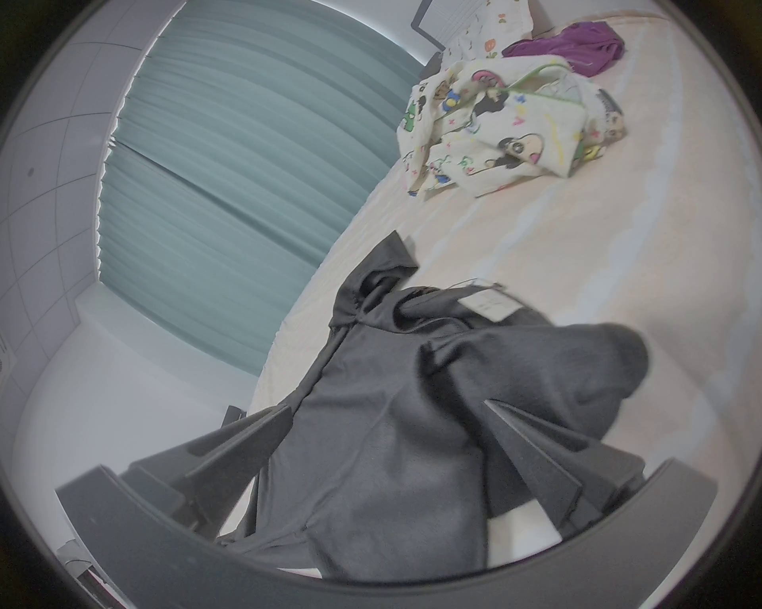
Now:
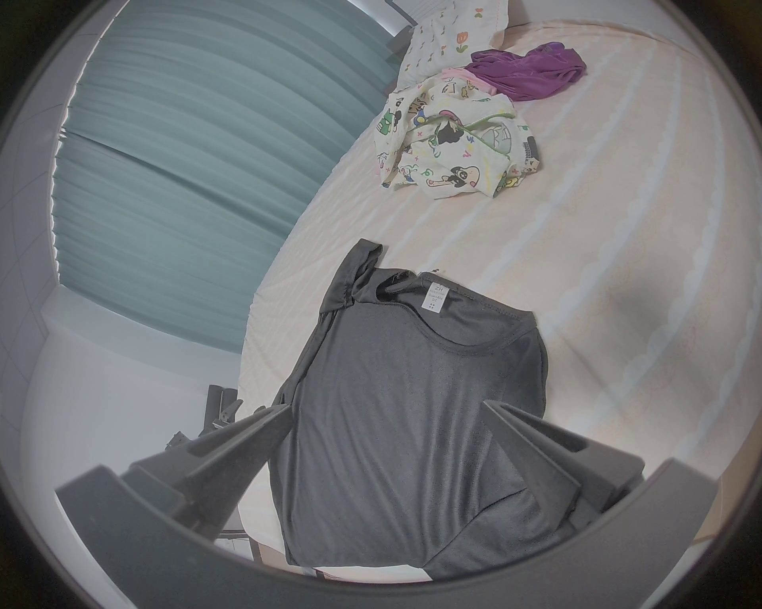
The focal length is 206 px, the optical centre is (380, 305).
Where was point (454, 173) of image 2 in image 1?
[503, 149]
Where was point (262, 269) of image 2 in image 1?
[294, 297]
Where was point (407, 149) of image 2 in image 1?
[437, 142]
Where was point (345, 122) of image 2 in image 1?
[381, 152]
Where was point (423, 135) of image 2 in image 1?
[456, 123]
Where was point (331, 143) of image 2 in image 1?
[366, 174]
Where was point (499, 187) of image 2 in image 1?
[576, 160]
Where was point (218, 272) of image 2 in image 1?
[251, 295]
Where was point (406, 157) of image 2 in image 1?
[436, 149]
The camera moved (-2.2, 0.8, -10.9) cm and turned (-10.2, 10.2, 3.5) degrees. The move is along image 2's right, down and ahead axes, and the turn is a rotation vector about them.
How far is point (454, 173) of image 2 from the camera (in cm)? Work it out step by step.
Match in image 1: (503, 149)
Lens distortion: too large to triangulate
Depth: about 23.4 cm
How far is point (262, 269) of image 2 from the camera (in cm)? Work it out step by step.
Match in image 1: (294, 297)
Lens distortion: too large to triangulate
Depth: about 163.7 cm
